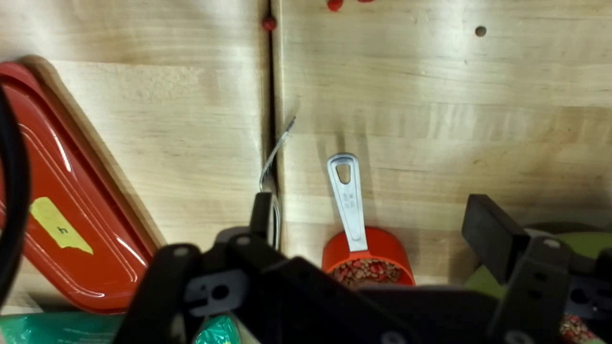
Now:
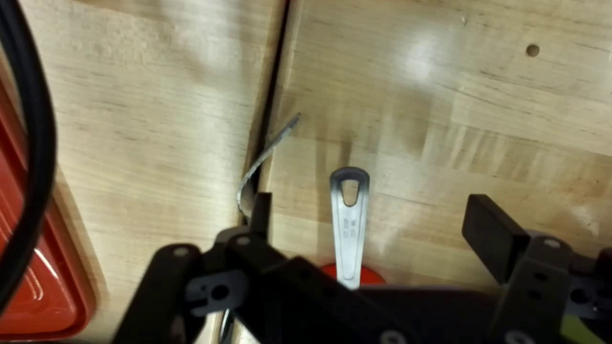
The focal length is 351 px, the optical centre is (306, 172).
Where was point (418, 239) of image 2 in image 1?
[416, 200]
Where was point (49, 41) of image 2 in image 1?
[106, 95]
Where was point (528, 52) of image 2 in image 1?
[476, 33]
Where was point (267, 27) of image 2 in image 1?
[258, 55]
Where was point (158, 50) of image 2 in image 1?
[182, 87]
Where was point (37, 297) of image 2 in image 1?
[133, 280]
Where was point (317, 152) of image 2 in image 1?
[317, 143]
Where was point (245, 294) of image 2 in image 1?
on the gripper
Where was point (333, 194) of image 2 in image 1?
[332, 176]
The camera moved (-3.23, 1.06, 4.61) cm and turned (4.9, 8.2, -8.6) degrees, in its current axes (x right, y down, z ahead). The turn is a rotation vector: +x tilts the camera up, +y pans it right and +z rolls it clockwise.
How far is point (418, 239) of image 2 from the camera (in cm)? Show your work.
Match in image 1: (416, 200)
Lens distortion: small
With the camera's turn undone = (416, 200) rotated by (-4.9, -8.2, 8.6) degrees = (357, 241)
Parallax in x = 357 − 418 = -61 px
Pixels from centre = 357 − 306 = 51 px
Depth = (focal length × move right − pixels from centre × move ahead) / parallax = (351 × (-3.23) − 51 × 4.61) / (-61) = (-1133.73 − 235.11) / (-61) = -1368.84 / (-61) = 22.4 cm
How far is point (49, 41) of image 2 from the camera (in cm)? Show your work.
Match in image 1: (106, 95)
Lens distortion: small
With the camera's turn undone = (106, 95) rotated by (-4.9, -8.2, 8.6) degrees = (51, 85)
Parallax in y = 85 − 41 = 44 px
Pixels from centre = 85 − 172 = -87 px
Depth = (focal length × move down − pixels from centre × move ahead) / parallax = (351 × 1.06 − (-87) × 4.61) / 44 = (372.06 − (-401.07)) / 44 = 773.13 / 44 = 17.6 cm
